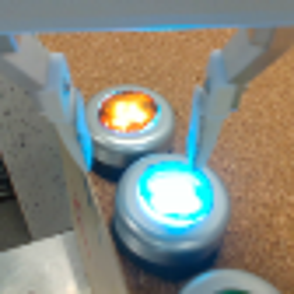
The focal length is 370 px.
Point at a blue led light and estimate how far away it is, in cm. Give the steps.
Location: (173, 194)
Edges: (150, 168), (202, 219)
Apparent size = √((202 - 150)² + (219 - 168)²) = 73 px
Physical size ≈ 4.2 cm
Depth = focal length × physical size / apparent size = 370 × 4.2 / 73 = 21.3 cm
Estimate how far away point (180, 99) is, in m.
0.331
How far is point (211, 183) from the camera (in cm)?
21.8
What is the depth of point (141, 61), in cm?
36.9
